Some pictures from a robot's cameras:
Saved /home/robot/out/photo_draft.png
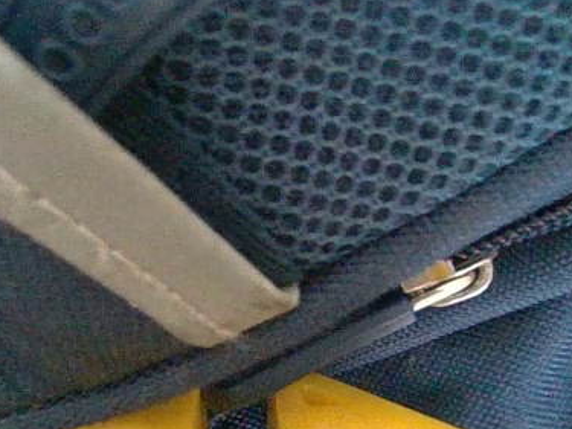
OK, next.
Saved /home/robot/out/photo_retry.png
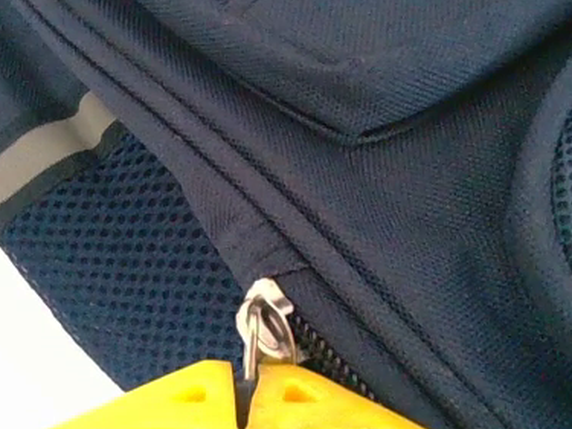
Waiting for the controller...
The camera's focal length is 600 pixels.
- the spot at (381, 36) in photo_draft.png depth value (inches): 2.0
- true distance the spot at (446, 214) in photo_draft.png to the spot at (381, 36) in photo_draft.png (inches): 0.7
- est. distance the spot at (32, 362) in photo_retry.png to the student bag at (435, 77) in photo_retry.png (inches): 6.7
